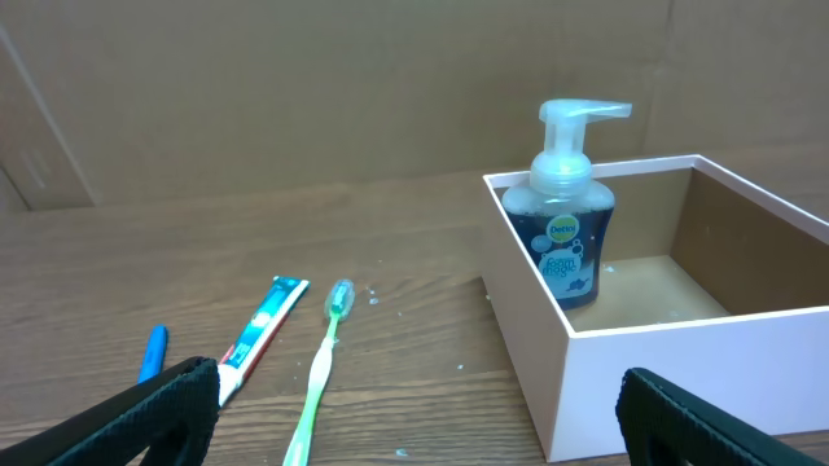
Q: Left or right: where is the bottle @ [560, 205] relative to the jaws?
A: right
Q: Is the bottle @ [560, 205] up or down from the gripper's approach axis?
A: down
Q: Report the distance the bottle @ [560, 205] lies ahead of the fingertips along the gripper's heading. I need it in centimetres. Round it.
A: 21 cm
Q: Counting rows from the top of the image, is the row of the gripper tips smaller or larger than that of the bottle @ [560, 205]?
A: larger
